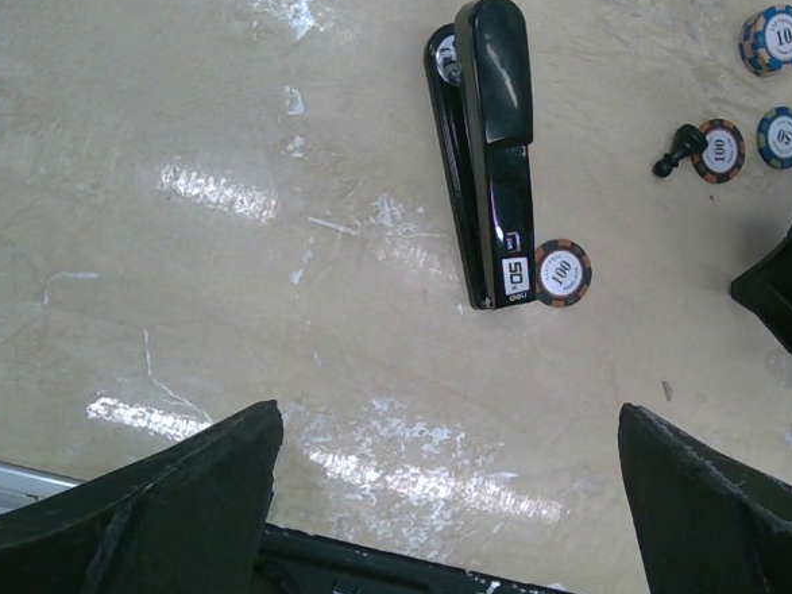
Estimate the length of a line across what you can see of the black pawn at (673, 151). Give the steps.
Real span ≈ 3.4 cm
Endpoints: (654, 164), (702, 132)
Apparent span = √((702 − 654)² + (164 − 132)²) = 58 px
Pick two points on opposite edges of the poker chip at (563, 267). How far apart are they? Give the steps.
Real span ≈ 3.9 cm
Endpoints: (562, 239), (565, 305)
Apparent span = √((565 − 562)² + (305 − 239)²) = 66 px
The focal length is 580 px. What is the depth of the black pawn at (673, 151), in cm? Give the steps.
Depth = focal length × real span / apparent span = 580 × 3.4 / 58 = 34.0 cm
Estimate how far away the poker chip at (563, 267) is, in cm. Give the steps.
Depth = focal length × real span / apparent span = 580 × 3.9 / 66 = 34.3 cm
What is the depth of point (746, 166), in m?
0.37
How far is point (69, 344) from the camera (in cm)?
27.2
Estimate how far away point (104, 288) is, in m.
0.28
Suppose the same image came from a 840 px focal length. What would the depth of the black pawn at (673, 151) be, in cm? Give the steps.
Depth = focal length × real span / apparent span = 840 × 3.4 / 58 = 49.2 cm
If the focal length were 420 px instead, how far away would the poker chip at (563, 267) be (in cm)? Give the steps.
Depth = focal length × real span / apparent span = 420 × 3.9 / 66 = 24.8 cm
